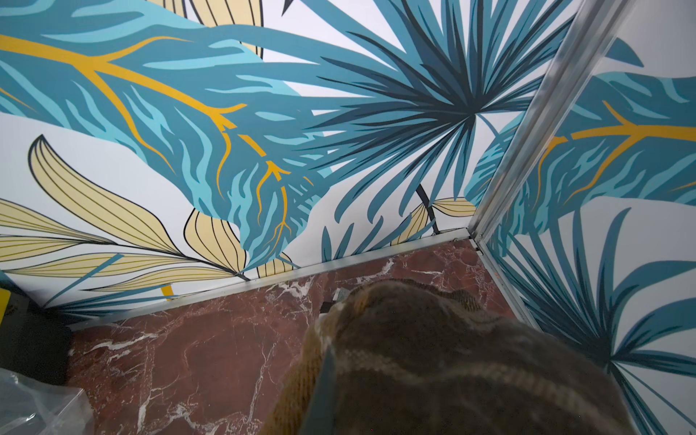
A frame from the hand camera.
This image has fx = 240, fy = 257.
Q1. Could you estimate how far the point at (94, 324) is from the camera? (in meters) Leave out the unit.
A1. 0.480

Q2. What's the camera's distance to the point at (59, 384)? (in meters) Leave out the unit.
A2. 0.411

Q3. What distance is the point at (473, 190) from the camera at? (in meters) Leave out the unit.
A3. 0.486

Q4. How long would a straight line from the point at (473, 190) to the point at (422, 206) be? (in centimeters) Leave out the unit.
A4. 10.7

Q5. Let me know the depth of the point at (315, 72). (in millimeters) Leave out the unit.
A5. 275

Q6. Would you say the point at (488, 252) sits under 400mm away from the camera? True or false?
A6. false

